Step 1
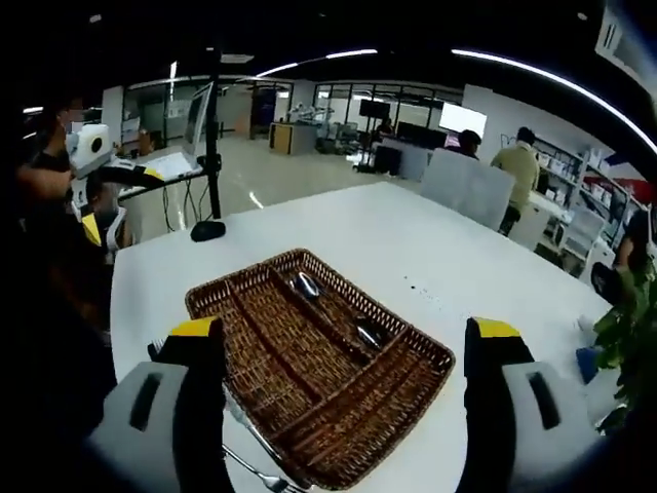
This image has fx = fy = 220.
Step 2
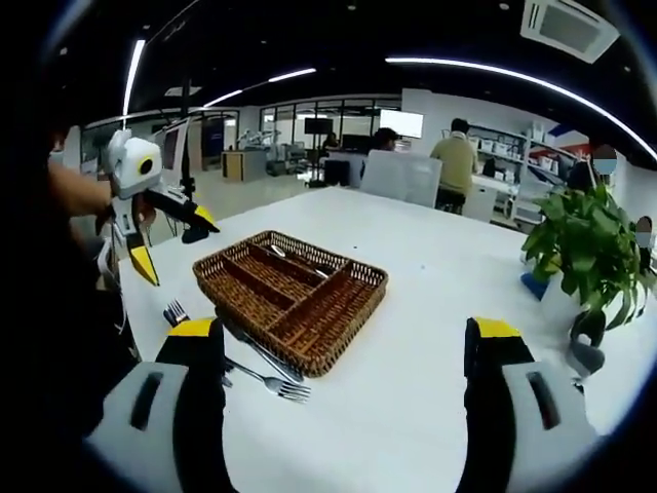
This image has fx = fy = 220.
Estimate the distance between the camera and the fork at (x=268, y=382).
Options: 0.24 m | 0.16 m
0.24 m
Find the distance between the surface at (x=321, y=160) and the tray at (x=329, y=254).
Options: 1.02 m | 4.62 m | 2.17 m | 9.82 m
4.62 m
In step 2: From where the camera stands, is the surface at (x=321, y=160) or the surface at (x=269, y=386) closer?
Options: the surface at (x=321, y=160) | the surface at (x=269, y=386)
the surface at (x=269, y=386)
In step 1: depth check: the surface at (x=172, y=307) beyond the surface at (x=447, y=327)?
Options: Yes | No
No
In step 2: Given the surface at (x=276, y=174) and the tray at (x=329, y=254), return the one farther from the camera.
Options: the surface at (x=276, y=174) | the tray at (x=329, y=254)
the surface at (x=276, y=174)
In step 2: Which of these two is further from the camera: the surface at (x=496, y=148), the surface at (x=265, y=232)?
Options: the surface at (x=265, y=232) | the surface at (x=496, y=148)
the surface at (x=496, y=148)
